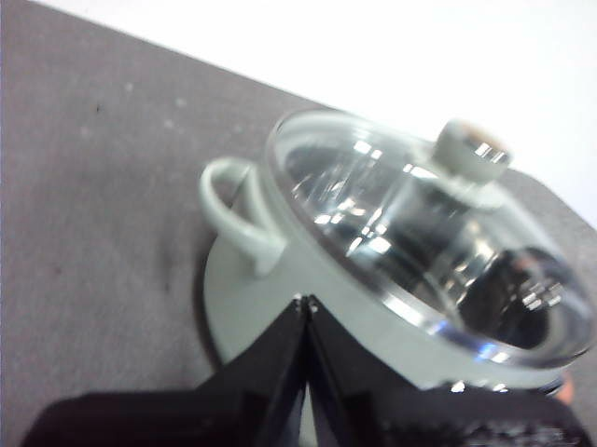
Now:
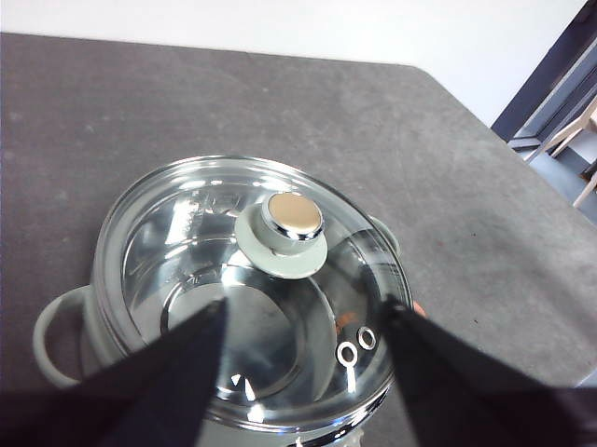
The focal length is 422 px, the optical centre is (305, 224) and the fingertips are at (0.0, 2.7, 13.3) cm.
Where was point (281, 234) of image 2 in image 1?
[468, 148]
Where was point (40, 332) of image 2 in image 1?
[207, 179]
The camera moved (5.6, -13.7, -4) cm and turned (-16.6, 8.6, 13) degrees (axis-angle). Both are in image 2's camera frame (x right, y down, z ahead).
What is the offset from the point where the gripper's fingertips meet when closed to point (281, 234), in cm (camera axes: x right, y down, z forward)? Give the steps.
Match in image 1: (468, 148)
Lens distortion: small
Corrected for the turn = (468, 148) rotated by (16.6, -8.6, -13) degrees = (376, -13)
Parallax in y = -13 − 234 = -247 px
Pixels from centre = -13 − 224 = -237 px
Depth = (focal length × move down − pixels from centre × move ahead) ÷ parallax = (422 × (-13.7) − (-237) × (-4)) ÷ (-247) = (-5781.4 − 948) ÷ (-247) = -6729.4 ÷ (-247) = 27.2 cm
Right of the camera = (x − centre x) × depth ÷ focal length = (281 − 305) × 27.2 ÷ 422 = -1.5 cm
Down from the camera = (y − centre y) × depth ÷ focal length = (234 − 224) × 27.2 ÷ 422 = 0.6 cm
From the fingertips = (right, down, depth) − fingertips = (-1.5, 0.6, 27.2) − (0.0, 2.7, 13.3) = (-1.5, -2.1, 13.9) cm
Between the fingers? no
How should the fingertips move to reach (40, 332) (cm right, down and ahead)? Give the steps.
Match in image 1: (207, 179)
Lens distortion: small
Corrected for the turn = (207, 179) rotated by (16.6, -8.6, -13) degrees = (104, 78)
Parallax in y = 78 − 332 = -254 px
Pixels from centre = 78 − 224 = -146 px
Depth = (focal length × move down − pixels from centre × move ahead) ÷ parallax = (422 × (-13.7) − (-146) × (-4)) ÷ (-254) = (-5781.4 − 584) ÷ (-254) = -6365.4 ÷ (-254) = 25.1 cm
Right of the camera = (x − centre x) × depth ÷ focal length = (40 − 305) × 25.1 ÷ 422 = -15.8 cm
Down from the camera = (y − centre y) × depth ÷ focal length = (332 − 224) × 25.1 ÷ 422 = 6.4 cm
From the fingertips = (right, down, depth) − fingertips = (-15.8, 6.4, 25.1) − (0.0, 2.7, 13.3) = (-15.8, 3.7, 11.8) cm
Between the fingers? no
